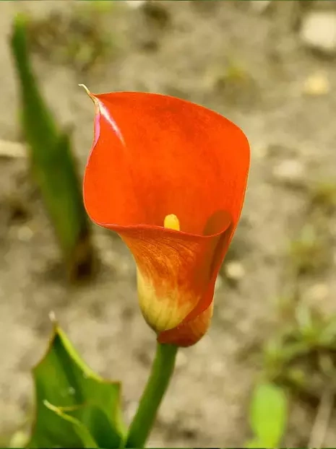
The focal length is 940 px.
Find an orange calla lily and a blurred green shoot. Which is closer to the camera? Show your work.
Orange calla lily: pixel (168, 200), depth: about 33.4 cm
Blurred green shoot: pixel (52, 163), depth: about 49.1 cm
Depths: 33.4 < 49.1
Closer: orange calla lily
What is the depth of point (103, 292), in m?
0.550
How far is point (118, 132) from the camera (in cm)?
31.6
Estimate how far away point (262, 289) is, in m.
0.550
